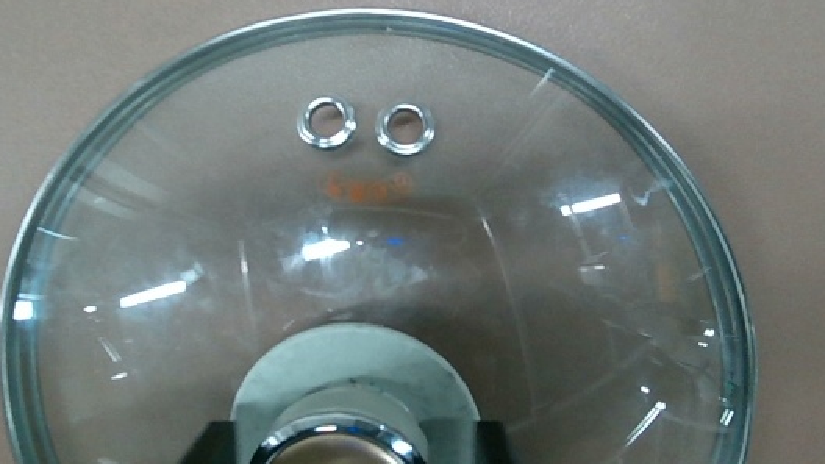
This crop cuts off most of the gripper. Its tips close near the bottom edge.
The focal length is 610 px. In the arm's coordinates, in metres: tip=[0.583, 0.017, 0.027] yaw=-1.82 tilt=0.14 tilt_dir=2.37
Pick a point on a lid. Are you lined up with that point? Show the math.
Lid: at (416, 175)
Going straight down, the gripper lands at: (354, 449)
Gap right in the image ~ 0.017 m
Gap up in the image ~ 0.070 m
Image right, in the arm's axes = (cos(yaw), sin(yaw)) = (cos(-1.82), sin(-1.82)) = (-0.247, -0.969)
Image up, in the arm's axes = (-sin(yaw), cos(yaw)) = (0.969, -0.247)
Move = gap right * image right + gap up * image up = 0.017 * (-0.247, -0.969) + 0.070 * (0.969, -0.247) = (0.064, -0.034) m
New position = tip + move = (0.583, 0.017) + (0.064, -0.034) = (0.647, -0.017) m
Distance to move = sqrt(0.064**2 + (-0.034)**2) = 0.072 m
Lined up (within 0.02 m)? 0.072 >= 0.02, so no
